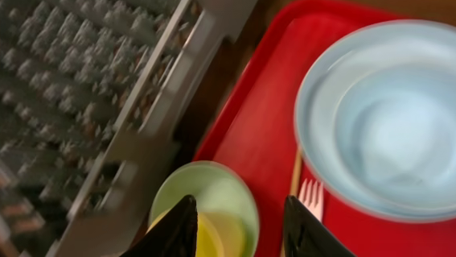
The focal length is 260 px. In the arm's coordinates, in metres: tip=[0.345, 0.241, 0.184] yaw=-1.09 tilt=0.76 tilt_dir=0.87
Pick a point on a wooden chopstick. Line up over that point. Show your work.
Wooden chopstick: at (296, 172)
Where the gripper would land: (301, 191)
Offset right in the image ≈ -0.005 m
Offset up in the image ≈ 0.019 m
Image right, in the arm's axes = (cos(yaw), sin(yaw)) = (cos(-1.09), sin(-1.09)) = (0.462, -0.887)
Image up, in the arm's axes = (-sin(yaw), cos(yaw)) = (0.887, 0.462)
Move = offset right * image right + offset up * image up = -0.005 * (0.462, -0.887) + 0.019 * (0.887, 0.462) = (0.015, 0.013) m
Target = tip + move = (0.345, 0.241) + (0.015, 0.013) = (0.360, 0.254) m
Length of the move = sqrt(0.015^2 + 0.013^2) = 0.01985 m
Already lined up (within 0.02 m)? 0.01985 < 0.02, so yes
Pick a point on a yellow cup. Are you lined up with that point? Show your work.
Yellow cup: at (221, 232)
Where the gripper would land: (301, 191)
Offset right in the image ≈ -0.066 m
Offset up in the image ≈ -0.034 m
Image right, in the arm's axes = (cos(yaw), sin(yaw)) = (cos(-1.09), sin(-1.09)) = (0.462, -0.887)
Image up, in the arm's axes = (-sin(yaw), cos(yaw)) = (0.887, 0.462)
Move = offset right * image right + offset up * image up = -0.066 * (0.462, -0.887) + (-0.034) * (0.887, 0.462) = (-0.061, 0.043) m
Target = tip + move = (0.345, 0.241) + (-0.061, 0.043) = (0.284, 0.284) m
Length of the move = sqrt((-0.061)^2 + 0.043^2) = 0.075 m
Lined up (within 0.02 m)? 0.075 >= 0.02, so no
